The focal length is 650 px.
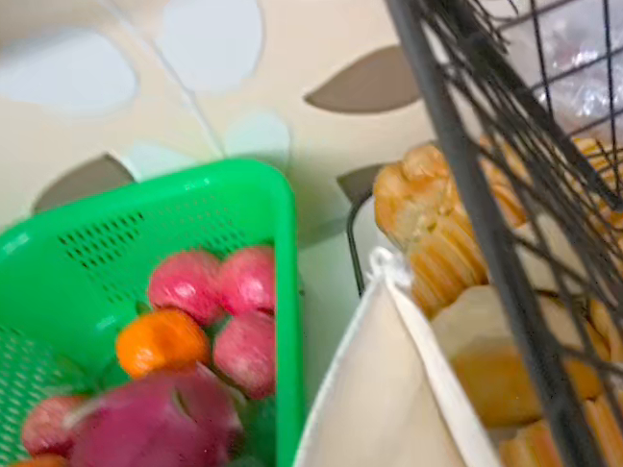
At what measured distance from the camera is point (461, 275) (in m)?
0.488

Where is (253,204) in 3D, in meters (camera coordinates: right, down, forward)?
(-0.038, -0.018, 0.568)

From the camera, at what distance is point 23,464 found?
51.6 cm

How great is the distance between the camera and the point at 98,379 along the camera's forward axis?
0.638 m

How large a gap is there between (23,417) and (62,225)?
0.141m

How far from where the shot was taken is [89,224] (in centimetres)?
61.1

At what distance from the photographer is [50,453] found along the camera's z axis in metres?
0.543

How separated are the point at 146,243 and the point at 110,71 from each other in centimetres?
12.7

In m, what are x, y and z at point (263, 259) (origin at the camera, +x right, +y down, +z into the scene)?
(-0.031, 0.022, 0.555)

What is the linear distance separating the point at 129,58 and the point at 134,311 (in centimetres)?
20.6

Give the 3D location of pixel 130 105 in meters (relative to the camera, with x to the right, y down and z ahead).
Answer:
(-0.118, -0.082, 0.575)

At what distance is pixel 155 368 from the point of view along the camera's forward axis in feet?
1.789

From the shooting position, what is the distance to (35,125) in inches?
22.83

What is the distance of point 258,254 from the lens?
558 mm

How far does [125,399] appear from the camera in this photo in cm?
48.0

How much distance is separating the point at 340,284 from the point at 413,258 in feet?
0.327

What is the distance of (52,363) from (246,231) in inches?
7.38

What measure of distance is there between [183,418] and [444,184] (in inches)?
10.05
